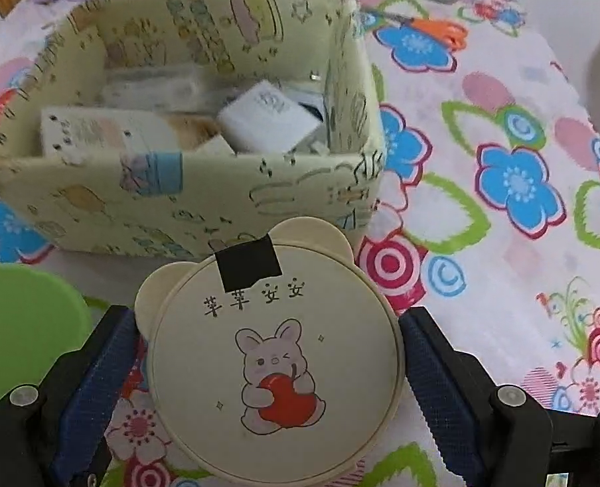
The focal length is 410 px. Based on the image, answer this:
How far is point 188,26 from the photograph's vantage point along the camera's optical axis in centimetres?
24.4

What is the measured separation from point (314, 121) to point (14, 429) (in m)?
0.227

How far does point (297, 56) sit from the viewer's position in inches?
10.56

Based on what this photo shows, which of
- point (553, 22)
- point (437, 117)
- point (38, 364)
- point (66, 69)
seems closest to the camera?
point (38, 364)

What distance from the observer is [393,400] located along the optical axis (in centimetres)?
10.7

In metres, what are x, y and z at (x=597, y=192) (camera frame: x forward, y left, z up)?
(0.274, -0.250, 0.035)

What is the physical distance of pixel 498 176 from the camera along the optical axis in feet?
0.912

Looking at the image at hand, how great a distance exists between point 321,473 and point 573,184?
0.300m

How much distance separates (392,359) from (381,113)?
0.777 ft

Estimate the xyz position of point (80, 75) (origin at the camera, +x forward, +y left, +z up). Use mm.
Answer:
(234, 150, 113)

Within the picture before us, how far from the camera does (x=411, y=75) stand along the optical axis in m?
0.325

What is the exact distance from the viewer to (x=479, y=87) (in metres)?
0.323

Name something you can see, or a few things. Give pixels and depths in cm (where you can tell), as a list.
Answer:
- green case [6,336]: 11.2 cm
- pale yellow cartoon-print storage box [192,143]

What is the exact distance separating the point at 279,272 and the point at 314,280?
1.1 cm

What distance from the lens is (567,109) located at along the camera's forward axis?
1.048ft

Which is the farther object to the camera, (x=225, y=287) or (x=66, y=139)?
(x=66, y=139)

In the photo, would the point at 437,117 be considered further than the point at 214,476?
Yes

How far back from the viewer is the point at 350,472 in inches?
7.46
